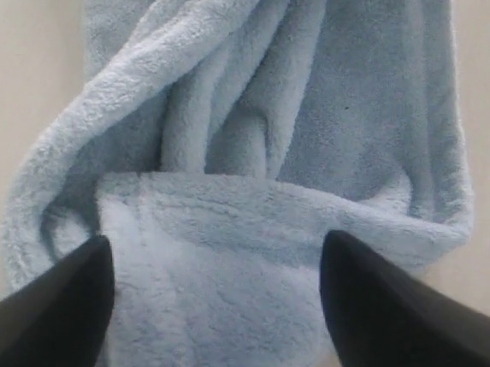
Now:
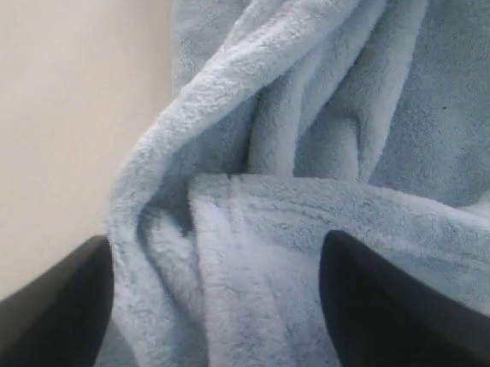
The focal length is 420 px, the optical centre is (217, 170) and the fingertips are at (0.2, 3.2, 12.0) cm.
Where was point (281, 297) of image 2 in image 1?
[184, 292]
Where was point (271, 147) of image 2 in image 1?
[181, 145]
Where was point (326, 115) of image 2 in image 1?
[237, 114]
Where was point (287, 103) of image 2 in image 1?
[196, 101]
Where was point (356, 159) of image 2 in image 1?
[264, 156]
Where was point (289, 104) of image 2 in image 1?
[198, 103]
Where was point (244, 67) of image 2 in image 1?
[145, 64]
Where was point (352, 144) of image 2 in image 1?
[260, 141]
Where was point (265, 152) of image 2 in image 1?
[176, 150]
